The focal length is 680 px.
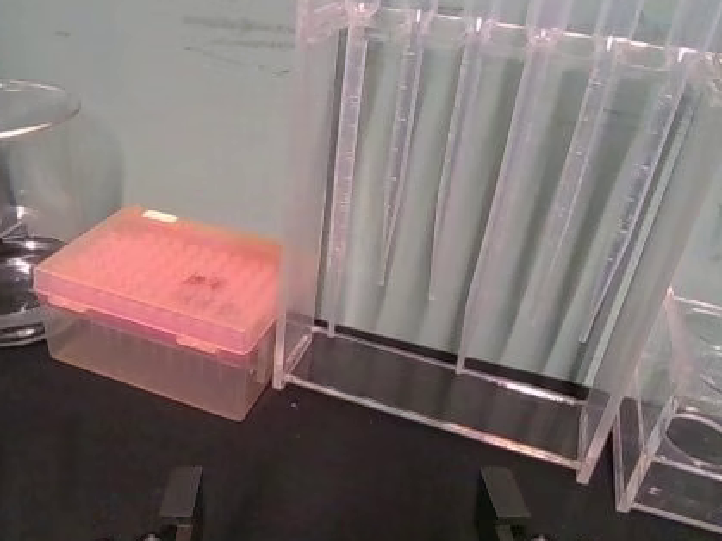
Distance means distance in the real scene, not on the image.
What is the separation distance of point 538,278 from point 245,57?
0.602ft

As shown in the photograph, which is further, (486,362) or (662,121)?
(486,362)

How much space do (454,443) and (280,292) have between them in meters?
0.11

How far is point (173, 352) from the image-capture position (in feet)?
1.01

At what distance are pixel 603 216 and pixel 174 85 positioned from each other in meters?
0.23

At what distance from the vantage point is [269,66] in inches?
13.15

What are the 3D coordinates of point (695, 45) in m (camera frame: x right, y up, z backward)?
(0.125, 0.084, -0.263)

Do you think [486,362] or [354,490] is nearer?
[354,490]

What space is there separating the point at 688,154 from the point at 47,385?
30.3cm

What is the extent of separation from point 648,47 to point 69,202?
268 mm

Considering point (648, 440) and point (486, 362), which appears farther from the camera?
point (486, 362)

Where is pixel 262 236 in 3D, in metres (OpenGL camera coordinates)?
(-0.054, 0.018, -0.368)

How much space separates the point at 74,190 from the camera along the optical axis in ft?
1.11

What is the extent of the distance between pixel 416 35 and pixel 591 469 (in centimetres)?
20.3

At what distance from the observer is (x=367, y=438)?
1.043 feet

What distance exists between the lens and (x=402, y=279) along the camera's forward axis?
369 millimetres

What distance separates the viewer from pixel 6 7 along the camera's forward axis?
0.36m

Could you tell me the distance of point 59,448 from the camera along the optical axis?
0.29 m

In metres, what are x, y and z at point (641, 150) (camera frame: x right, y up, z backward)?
(0.120, 0.051, -0.300)

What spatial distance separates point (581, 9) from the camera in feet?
0.93

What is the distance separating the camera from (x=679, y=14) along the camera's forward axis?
26.8 centimetres
